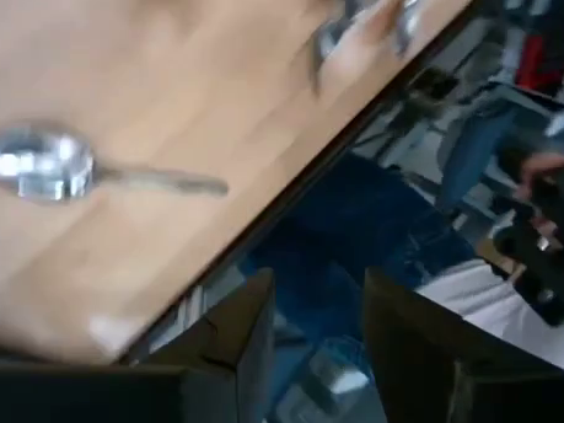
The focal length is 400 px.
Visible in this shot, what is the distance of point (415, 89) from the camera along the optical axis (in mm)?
424

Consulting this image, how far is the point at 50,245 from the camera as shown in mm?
235

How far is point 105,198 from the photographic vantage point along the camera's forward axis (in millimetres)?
246

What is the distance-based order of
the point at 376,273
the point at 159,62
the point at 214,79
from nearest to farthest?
1. the point at 376,273
2. the point at 159,62
3. the point at 214,79

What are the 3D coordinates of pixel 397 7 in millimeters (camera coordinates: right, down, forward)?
(104, -184, 363)

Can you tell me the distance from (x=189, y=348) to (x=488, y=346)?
4.7 centimetres

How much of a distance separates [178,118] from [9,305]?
15.5 centimetres

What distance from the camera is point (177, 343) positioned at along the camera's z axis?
63 millimetres

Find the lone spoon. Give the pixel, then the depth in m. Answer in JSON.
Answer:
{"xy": [38, 164], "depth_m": 0.202}

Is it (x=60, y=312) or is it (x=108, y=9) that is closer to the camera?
(x=108, y=9)

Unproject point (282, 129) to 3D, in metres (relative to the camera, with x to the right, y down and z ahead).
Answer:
(0.000, -0.069, 0.338)

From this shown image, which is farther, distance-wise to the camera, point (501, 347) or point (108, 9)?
point (108, 9)

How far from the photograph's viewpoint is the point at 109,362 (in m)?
0.337

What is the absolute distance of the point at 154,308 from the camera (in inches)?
13.39

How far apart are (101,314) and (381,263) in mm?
314

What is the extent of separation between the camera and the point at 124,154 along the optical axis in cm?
23.9

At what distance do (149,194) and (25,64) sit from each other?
112 millimetres

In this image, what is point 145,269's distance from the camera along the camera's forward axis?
0.306 m
